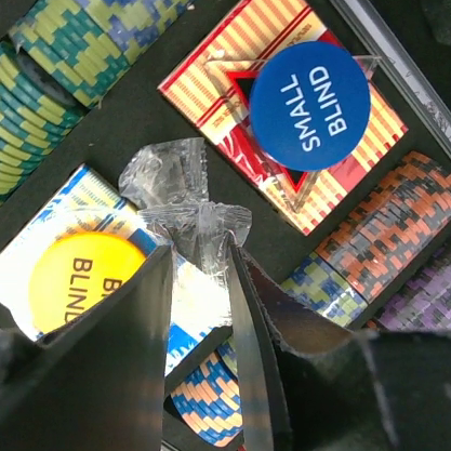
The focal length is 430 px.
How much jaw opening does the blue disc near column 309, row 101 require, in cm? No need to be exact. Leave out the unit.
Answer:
5
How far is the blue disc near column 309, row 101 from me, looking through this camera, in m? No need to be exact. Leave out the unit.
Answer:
0.16
